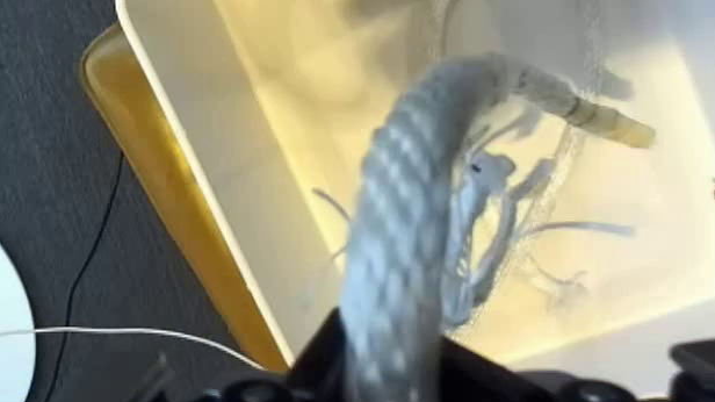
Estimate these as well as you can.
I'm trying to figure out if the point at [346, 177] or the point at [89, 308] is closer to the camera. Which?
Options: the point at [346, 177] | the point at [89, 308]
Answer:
the point at [346, 177]
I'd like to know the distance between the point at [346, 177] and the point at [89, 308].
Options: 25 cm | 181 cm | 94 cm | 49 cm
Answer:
94 cm
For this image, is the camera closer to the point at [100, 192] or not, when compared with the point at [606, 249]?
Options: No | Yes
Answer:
No
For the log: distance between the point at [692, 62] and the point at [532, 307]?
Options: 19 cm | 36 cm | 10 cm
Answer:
19 cm
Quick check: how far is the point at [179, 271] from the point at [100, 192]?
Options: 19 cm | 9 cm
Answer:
19 cm
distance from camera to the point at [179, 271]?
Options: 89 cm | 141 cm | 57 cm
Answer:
141 cm
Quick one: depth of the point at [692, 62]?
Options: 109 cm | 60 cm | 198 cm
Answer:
60 cm
